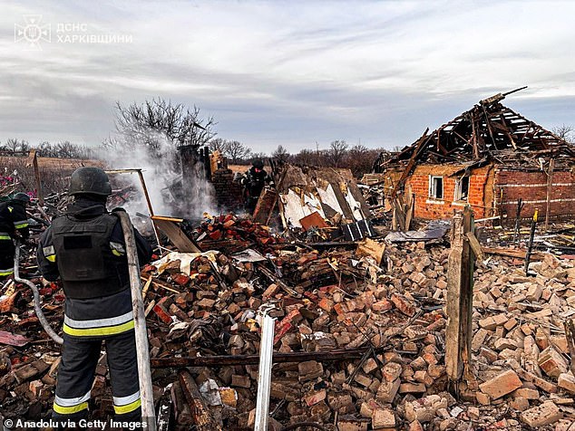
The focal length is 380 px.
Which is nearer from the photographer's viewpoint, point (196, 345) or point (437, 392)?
point (437, 392)

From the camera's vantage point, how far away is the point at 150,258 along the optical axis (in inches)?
133

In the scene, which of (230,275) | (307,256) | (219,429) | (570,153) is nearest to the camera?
(219,429)

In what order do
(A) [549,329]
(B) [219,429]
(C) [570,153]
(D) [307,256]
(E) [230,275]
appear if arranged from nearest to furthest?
(B) [219,429] → (A) [549,329] → (E) [230,275] → (D) [307,256] → (C) [570,153]

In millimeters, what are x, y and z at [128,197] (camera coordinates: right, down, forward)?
(-5225, -581, 12547)

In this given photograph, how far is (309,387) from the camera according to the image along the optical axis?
398 cm

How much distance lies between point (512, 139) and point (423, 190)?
161 inches

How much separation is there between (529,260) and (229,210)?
351 inches

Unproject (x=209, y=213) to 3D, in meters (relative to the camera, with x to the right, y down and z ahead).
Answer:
(-2.58, -0.07, 12.56)

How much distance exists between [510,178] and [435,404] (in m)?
13.6

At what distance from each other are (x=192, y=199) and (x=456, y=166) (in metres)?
10.7

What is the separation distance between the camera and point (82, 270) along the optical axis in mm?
3014

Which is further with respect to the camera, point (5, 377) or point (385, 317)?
point (385, 317)

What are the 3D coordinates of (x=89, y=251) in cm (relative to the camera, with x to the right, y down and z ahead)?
(-155, 28, 299)

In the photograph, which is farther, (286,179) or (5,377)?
(286,179)

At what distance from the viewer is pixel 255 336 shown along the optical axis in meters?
4.89

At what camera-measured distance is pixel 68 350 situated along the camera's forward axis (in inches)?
121

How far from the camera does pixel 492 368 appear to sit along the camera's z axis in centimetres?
404

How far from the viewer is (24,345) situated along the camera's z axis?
464 centimetres

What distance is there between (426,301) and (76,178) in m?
5.42

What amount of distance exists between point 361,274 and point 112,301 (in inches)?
209

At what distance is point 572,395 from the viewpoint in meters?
3.58

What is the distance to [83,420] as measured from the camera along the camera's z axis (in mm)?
3102
